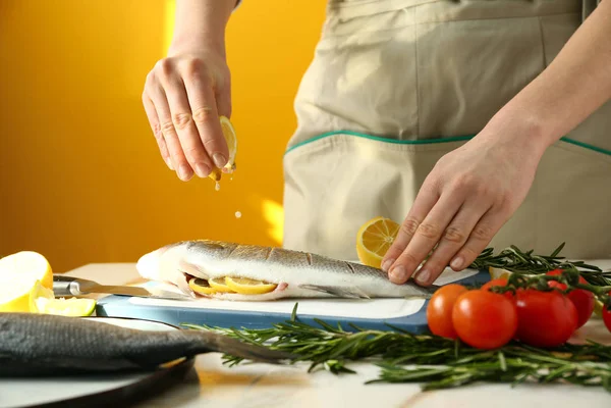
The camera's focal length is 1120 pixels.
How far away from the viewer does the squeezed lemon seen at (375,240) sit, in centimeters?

The depth is 119.9 cm.

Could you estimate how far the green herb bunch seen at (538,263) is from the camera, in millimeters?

Maybe 1169 mm.

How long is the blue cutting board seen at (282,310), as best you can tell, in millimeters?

around 350 mm

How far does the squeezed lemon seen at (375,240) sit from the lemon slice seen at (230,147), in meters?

The distance is about 0.192 m.

